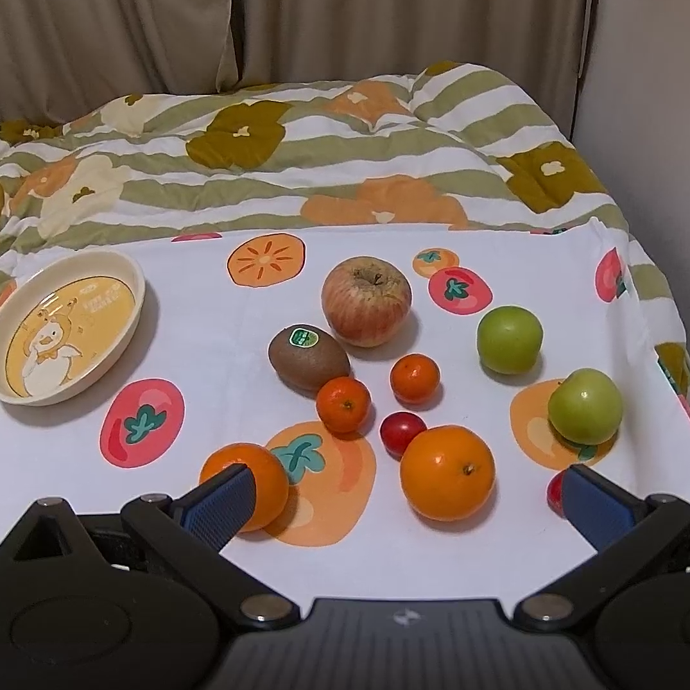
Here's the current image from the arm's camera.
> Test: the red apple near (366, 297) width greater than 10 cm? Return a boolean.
False
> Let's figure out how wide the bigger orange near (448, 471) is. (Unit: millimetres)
About 58 mm
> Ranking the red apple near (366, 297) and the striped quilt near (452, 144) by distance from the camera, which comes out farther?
The striped quilt
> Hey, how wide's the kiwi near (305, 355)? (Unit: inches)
About 2.0 in
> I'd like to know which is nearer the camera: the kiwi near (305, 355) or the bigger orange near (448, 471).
The bigger orange
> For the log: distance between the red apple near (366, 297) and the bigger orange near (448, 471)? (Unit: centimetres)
About 14.4 cm
